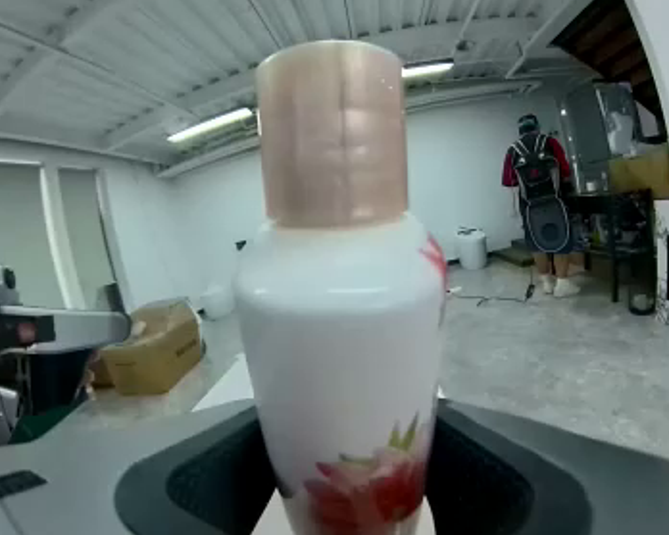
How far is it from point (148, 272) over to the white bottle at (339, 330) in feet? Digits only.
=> 15.1
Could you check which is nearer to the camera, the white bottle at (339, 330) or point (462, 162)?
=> white bottle at (339, 330)
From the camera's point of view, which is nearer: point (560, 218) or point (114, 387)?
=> point (560, 218)
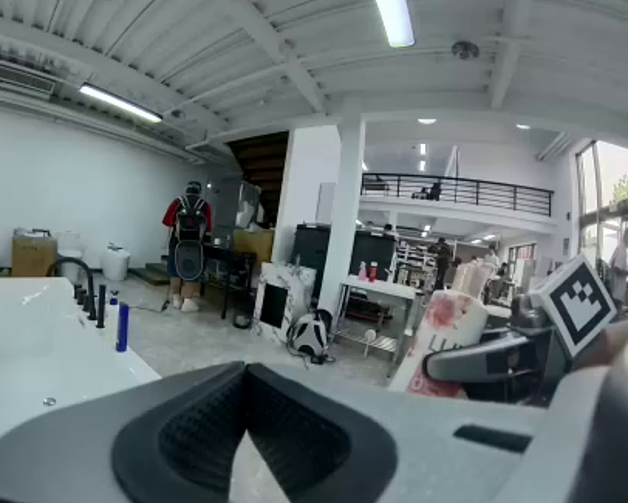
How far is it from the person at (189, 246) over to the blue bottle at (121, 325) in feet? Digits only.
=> 6.7
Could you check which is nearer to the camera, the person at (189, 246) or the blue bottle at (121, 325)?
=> blue bottle
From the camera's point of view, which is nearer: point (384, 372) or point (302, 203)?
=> point (384, 372)
